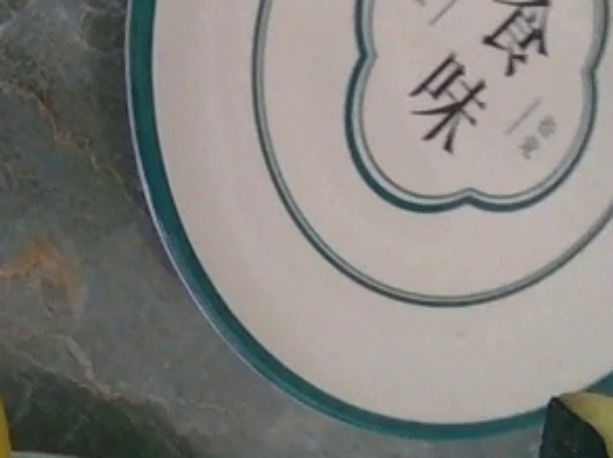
The camera sees point <122, 57> at a depth of 16.3 cm.
Point <91, 398> sits deeper in the scene than point <13, 47>, by 2.6 cm.
The camera sees point <450, 174> at a depth of 19.7 cm.
Relative to the camera, point <275, 222> sits at a depth of 17.8 cm.
The distance between the camera and point <488, 151> comes out to 20.0 cm.
The 3D distance between point <13, 47> and point <275, 222> comes to 6.5 cm.
